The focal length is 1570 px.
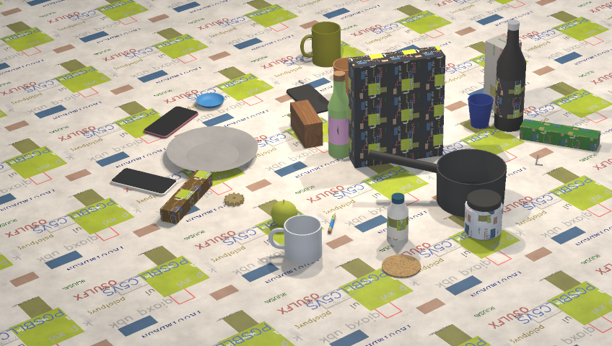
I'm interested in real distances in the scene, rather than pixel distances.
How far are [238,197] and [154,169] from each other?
0.276 metres

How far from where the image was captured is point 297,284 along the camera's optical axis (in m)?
3.559

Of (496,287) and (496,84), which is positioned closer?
(496,287)

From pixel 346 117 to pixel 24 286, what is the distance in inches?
36.85

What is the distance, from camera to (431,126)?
398.5 centimetres

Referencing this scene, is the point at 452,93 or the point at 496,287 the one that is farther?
the point at 452,93

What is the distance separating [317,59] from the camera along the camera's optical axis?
4.475m

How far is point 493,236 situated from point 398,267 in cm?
25.5

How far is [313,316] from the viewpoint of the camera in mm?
3454

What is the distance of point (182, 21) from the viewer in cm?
475.4

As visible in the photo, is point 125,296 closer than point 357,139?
Yes

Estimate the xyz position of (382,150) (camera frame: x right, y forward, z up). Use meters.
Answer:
(0.193, 3.985, 0.058)

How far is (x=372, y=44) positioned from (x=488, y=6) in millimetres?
442

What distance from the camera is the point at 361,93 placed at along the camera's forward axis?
152.96 inches

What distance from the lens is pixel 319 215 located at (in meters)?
3.807

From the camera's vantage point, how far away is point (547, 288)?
3524mm

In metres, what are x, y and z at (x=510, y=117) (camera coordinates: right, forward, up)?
(0.536, 4.114, 0.146)
